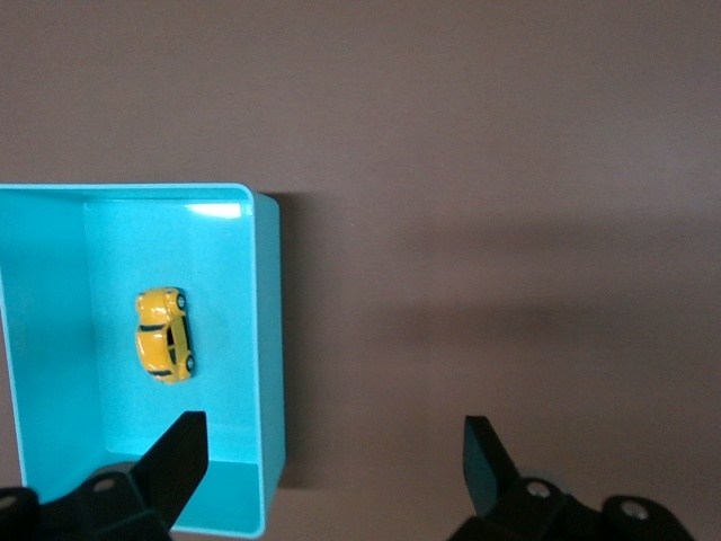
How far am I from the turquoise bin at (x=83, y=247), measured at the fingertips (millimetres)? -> I'd put it at 444 millimetres.
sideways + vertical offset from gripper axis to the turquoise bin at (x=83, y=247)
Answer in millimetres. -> The alignment correction needed for the turquoise bin at (x=83, y=247) in the tool frame is 300 millimetres to the left and 65 millimetres up.
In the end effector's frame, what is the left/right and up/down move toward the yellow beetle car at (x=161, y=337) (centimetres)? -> The gripper should go 19.9 centimetres to the left and 2.7 centimetres down.
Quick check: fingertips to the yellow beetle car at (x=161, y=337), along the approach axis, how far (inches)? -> It's 11.1 inches.
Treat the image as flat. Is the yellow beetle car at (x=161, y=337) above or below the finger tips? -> In the image, the yellow beetle car at (x=161, y=337) is above the finger tips.
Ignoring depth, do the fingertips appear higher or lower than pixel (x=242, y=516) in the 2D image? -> The fingertips are higher in the 2D image.
